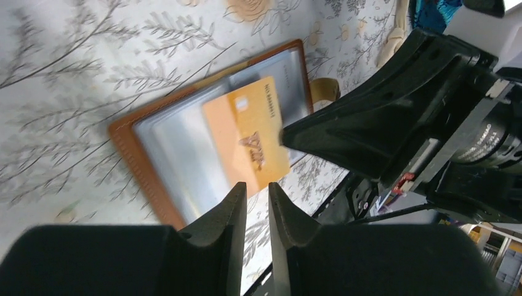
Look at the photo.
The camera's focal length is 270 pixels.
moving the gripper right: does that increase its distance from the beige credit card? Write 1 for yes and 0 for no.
1
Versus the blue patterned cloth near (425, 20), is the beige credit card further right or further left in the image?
Left
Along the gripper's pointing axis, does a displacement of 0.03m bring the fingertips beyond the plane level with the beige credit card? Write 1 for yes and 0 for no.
0
